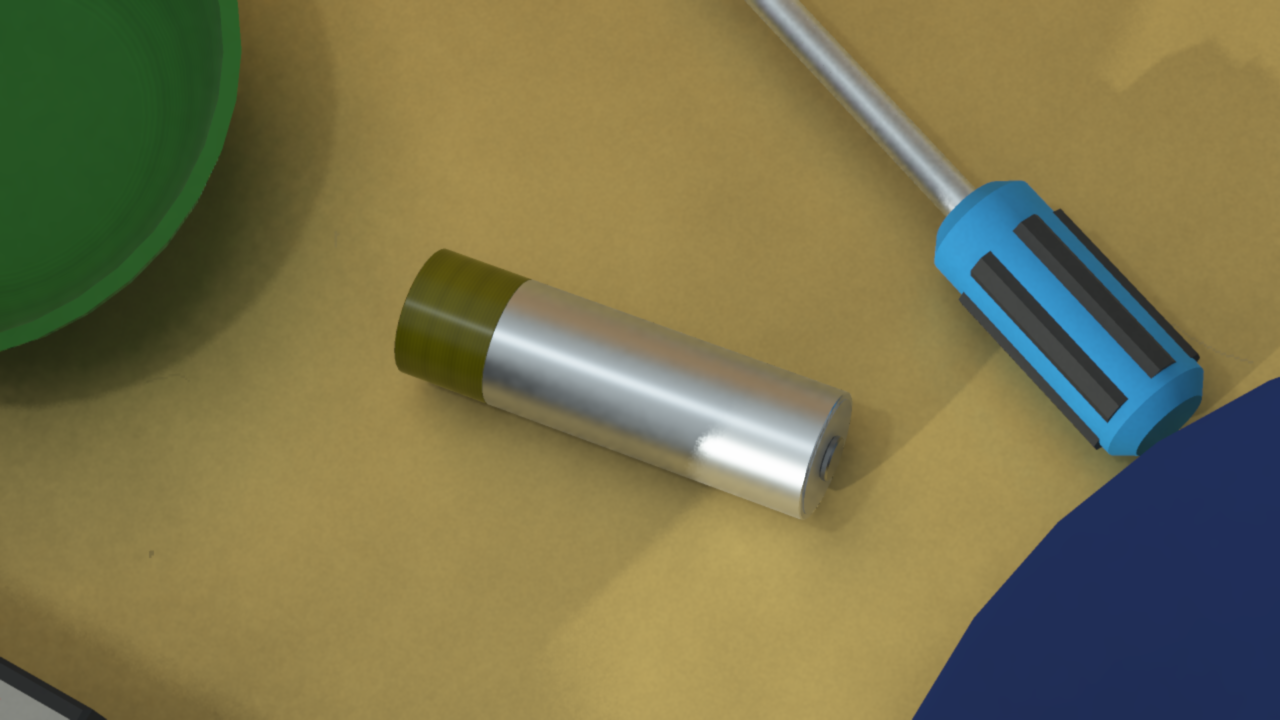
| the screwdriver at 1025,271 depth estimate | 525 millimeters |
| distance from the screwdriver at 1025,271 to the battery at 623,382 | 64 millimeters |
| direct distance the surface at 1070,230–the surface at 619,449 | 78 millimeters |
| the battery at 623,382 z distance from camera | 528 millimeters |
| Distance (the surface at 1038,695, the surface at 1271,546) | 42 millimeters |
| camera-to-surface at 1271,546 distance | 510 millimeters |
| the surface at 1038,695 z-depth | 505 millimeters |
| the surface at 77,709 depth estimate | 458 millimeters |
